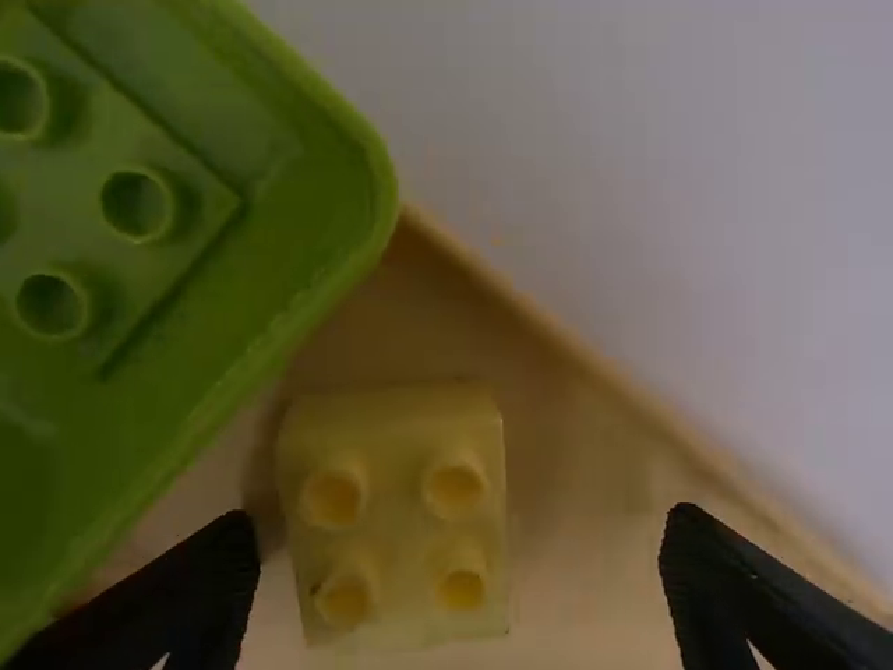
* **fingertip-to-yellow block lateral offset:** 0.9 centimeters to the left
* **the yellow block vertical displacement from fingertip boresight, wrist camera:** 1.4 centimeters up
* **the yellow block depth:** 8.0 centimeters
